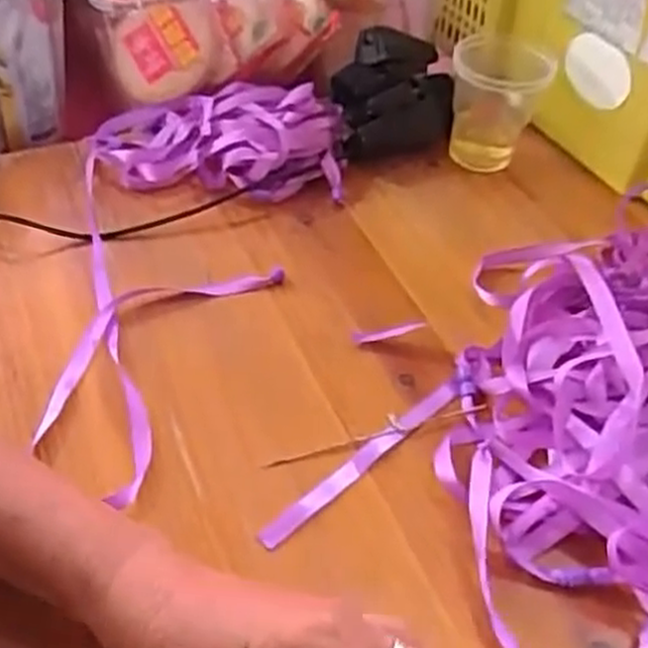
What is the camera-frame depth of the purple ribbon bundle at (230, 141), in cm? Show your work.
Opposite edges: (89, 139), (341, 138)
True span across the line of sight ≈ 17.9 cm
Apparent span = √((341 - 89)² + (139 - 138)²) = 252 px
Focal length ≈ 790 px
Depth = focal length × true span / apparent span = 790 × 17.9 / 252 = 56.1 cm
